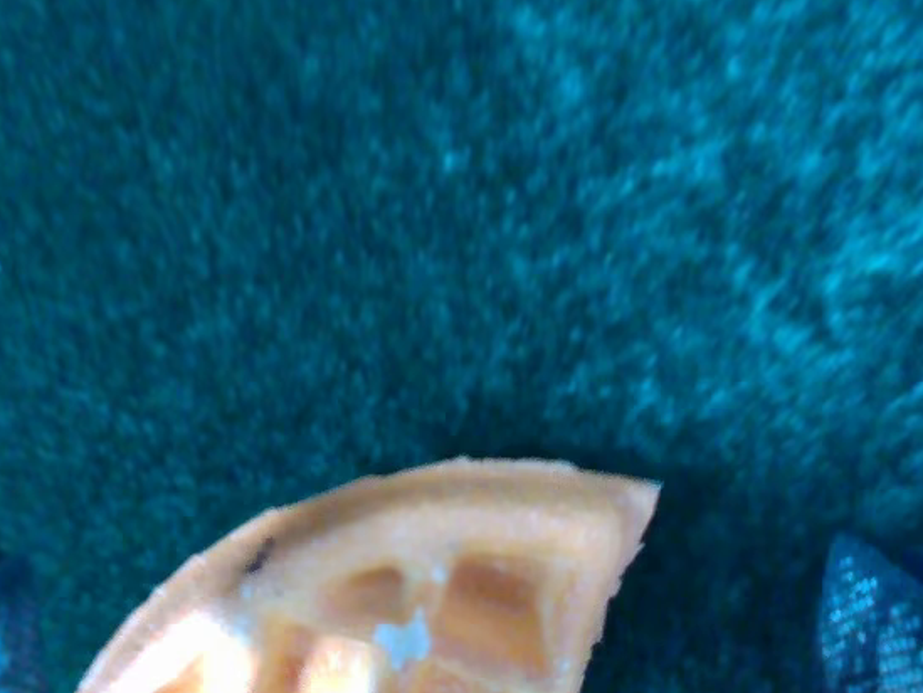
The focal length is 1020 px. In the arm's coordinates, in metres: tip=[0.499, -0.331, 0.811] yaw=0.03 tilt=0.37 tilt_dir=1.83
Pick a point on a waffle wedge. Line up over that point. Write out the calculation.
Waffle wedge: at (377, 641)
Where the gripper would land: (423, 553)
Offset right in the picture ~ -0.006 m
Offset up in the picture ~ -0.013 m
Picture right, in the arm's axes = (cos(yaw), sin(yaw)) = (cos(0.03), sin(0.03)) = (1.000, 0.030)
Picture up, in the arm's axes = (-sin(yaw), cos(yaw)) = (-0.030, 1.000)
Move = offset right * picture right + offset up * picture up = -0.006 * (1.000, 0.030) + (-0.013) * (-0.030, 1.000) = (-0.006, -0.013) m
Goal = tip + move = (0.499, -0.331) + (-0.006, -0.013) = (0.493, -0.344) m
Length of the move = sqrt((-0.006)**2 + (-0.013)**2) = 0.014 m
Lined up before moving (within 0.02 m)? 0.014 < 0.02, so yes
